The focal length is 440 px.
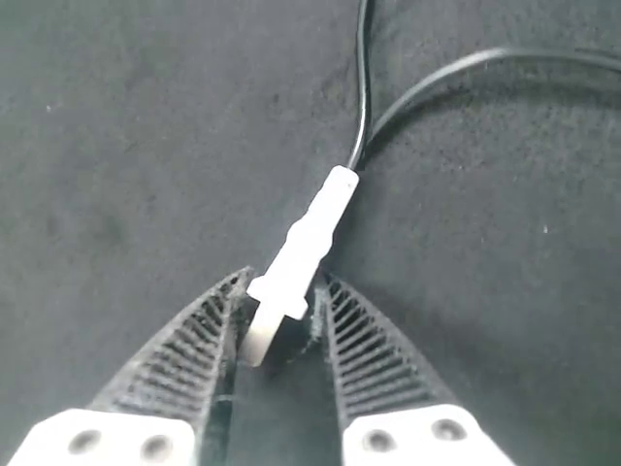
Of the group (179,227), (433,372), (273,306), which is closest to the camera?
(433,372)

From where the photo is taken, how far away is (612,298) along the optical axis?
117 mm

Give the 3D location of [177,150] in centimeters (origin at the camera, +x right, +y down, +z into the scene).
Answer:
(-3.9, -2.3, 13.6)

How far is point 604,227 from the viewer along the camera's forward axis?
120 millimetres

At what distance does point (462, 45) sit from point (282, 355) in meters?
0.105

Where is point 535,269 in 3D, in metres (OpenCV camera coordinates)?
(0.063, 0.012, 0.121)

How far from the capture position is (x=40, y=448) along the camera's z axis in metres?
0.071

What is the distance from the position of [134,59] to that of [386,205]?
3.64 inches

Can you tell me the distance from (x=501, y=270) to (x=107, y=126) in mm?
126

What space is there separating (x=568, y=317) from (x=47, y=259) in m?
0.152

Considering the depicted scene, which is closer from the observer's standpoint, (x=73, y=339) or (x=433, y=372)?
(x=433, y=372)

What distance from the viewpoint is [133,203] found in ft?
0.445

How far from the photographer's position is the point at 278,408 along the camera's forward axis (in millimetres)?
125

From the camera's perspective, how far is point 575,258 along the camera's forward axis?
12.0cm

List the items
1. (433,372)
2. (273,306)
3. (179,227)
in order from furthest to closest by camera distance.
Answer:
(179,227) > (273,306) > (433,372)

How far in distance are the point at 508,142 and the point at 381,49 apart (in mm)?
46

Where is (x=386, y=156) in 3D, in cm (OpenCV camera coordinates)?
(2.4, -2.1, 13.1)

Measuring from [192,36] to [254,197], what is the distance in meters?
0.056

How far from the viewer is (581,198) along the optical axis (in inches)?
4.81

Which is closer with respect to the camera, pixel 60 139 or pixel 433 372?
pixel 433 372

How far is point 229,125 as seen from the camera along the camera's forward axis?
135 mm

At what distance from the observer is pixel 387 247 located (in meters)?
0.127
